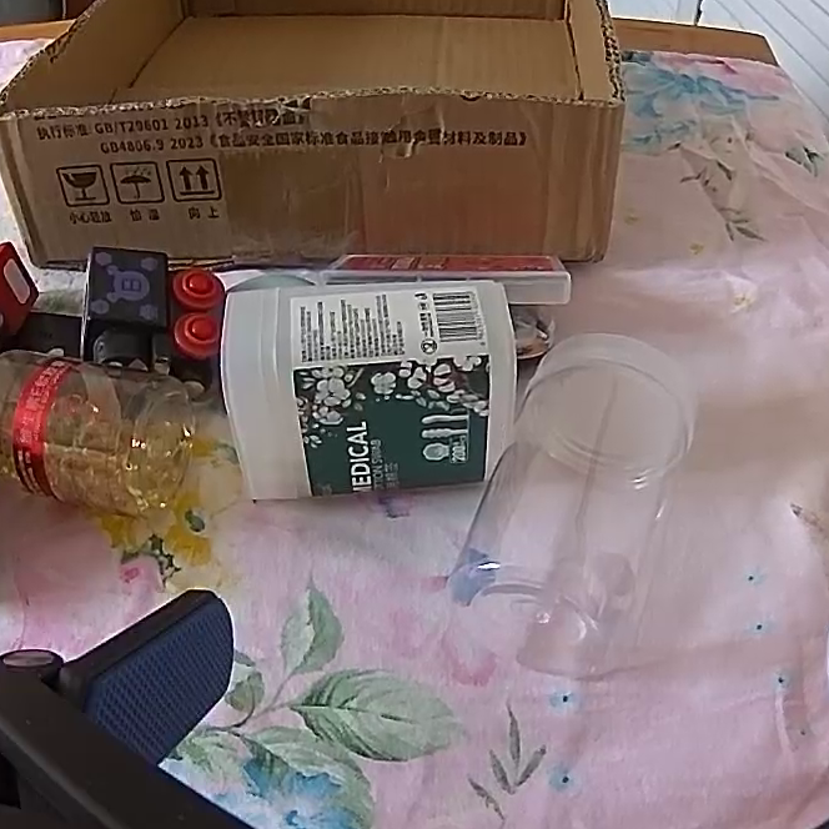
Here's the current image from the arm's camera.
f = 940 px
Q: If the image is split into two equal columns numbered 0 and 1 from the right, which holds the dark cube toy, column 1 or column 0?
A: Column 1
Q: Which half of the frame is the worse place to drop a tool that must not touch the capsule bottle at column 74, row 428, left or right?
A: Left
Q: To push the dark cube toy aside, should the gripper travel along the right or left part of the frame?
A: Left
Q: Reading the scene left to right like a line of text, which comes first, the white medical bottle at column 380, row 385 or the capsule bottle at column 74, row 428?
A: The capsule bottle
